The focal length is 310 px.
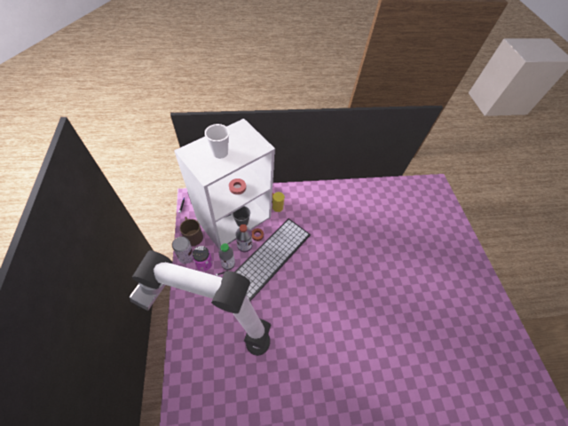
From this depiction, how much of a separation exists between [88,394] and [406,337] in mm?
1179

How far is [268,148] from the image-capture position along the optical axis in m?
1.045

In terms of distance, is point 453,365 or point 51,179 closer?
point 51,179

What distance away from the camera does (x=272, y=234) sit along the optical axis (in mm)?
1351

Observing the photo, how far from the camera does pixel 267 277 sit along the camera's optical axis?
1.239 m

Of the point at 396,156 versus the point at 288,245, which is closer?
the point at 288,245

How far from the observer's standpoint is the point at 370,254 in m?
1.346

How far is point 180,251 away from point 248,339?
1.424 ft

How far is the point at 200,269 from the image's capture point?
1236 millimetres

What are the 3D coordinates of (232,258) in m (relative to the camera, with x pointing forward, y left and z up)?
(1.209, 0.201, -0.180)

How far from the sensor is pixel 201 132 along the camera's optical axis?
61.59 inches

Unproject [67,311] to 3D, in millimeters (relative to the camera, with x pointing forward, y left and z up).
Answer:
(1007, 712, -325)

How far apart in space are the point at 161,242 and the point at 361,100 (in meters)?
1.686

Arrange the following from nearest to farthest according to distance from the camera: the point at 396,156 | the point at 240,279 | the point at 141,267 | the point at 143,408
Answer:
the point at 240,279, the point at 141,267, the point at 143,408, the point at 396,156

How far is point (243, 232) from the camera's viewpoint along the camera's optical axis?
3.937ft

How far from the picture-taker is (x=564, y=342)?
4.055ft

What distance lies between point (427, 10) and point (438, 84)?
55.1cm
